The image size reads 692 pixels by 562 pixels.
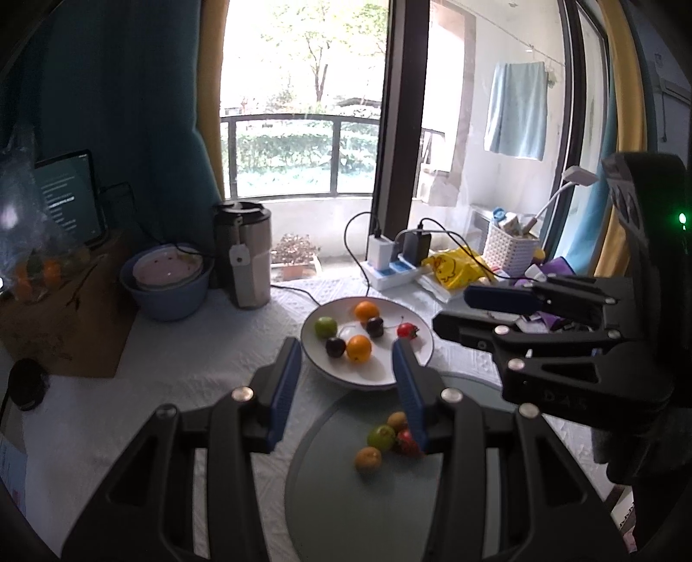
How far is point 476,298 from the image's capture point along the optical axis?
0.17 m

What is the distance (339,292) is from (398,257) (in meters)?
0.16

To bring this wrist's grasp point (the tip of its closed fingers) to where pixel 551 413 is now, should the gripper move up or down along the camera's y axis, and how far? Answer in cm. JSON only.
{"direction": "down", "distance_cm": 1.8}

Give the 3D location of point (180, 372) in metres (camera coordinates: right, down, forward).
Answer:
(-0.213, 0.123, 0.281)

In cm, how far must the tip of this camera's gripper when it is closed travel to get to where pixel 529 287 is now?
12.6

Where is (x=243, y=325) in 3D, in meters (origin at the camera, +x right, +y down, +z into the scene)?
(-0.154, 0.071, 0.382)

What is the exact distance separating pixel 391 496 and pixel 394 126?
0.61 m

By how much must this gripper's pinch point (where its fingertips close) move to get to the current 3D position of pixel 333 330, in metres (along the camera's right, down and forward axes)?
(-0.014, 0.036, 0.226)

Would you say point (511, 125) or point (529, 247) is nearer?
point (529, 247)

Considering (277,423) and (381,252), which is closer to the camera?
(277,423)

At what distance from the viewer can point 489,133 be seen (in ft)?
4.54

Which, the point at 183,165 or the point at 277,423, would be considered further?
the point at 183,165

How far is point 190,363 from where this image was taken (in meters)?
0.30

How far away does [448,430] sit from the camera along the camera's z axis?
6.7 centimetres

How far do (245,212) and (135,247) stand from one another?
0.810 feet

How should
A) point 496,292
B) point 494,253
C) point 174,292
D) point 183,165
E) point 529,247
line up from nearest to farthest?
1. point 496,292
2. point 183,165
3. point 174,292
4. point 529,247
5. point 494,253

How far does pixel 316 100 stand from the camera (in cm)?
143.0

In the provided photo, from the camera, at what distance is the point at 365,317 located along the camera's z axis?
38.7cm

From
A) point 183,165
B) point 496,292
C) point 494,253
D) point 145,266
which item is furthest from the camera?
point 494,253

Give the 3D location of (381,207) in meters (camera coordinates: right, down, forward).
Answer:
(0.083, -0.159, 0.574)

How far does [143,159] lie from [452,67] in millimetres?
2321

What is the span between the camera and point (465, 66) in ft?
4.87

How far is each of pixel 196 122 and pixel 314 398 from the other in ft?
1.26

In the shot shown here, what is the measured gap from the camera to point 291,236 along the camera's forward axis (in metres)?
1.89

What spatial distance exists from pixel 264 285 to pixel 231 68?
1574mm

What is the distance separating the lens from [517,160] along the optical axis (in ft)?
4.88

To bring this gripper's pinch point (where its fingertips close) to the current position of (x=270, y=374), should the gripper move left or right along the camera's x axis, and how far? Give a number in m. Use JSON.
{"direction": "left", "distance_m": 0.027}
